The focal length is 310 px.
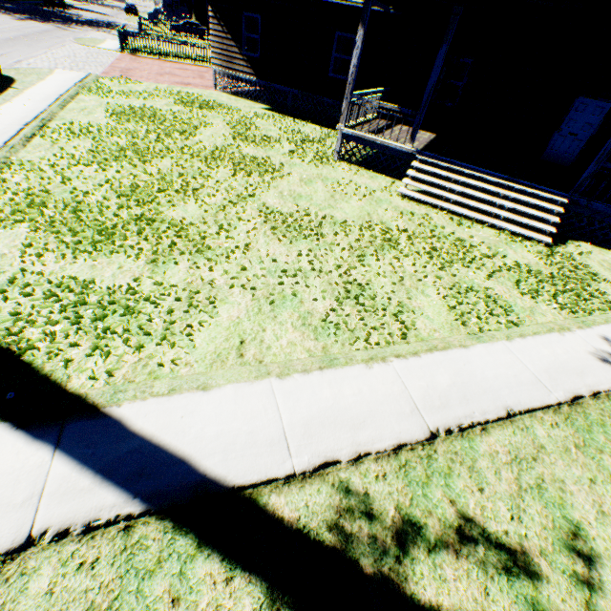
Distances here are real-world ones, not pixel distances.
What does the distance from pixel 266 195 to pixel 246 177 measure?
50.5 inches

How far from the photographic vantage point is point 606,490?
354 cm

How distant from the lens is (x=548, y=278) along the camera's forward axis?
727 centimetres

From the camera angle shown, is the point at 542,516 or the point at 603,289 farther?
the point at 603,289

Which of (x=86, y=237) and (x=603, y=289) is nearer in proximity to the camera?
(x=86, y=237)

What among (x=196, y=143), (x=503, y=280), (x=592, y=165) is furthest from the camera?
(x=196, y=143)

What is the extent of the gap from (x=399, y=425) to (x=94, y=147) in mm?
10638

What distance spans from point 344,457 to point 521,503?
1954 mm

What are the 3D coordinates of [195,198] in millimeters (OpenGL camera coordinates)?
(-2663, 2594, -7379)

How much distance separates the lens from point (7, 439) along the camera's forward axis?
298 centimetres

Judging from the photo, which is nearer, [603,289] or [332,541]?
[332,541]

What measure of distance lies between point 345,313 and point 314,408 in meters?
1.95

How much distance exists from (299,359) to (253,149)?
30.7ft

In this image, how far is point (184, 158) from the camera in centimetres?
927

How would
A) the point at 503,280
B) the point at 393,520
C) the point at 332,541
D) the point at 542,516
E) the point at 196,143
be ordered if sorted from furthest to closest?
the point at 196,143 > the point at 503,280 > the point at 542,516 > the point at 393,520 > the point at 332,541

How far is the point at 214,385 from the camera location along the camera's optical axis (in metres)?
3.74

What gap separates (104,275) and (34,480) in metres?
3.16

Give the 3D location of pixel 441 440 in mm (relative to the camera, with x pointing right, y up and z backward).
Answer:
(1636, -1625, -3674)

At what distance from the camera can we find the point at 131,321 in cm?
440

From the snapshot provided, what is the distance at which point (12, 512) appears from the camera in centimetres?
259

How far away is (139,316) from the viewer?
4.46m

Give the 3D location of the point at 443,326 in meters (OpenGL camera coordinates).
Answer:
(2.44, -0.36, -5.40)

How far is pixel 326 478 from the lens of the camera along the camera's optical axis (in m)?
3.16
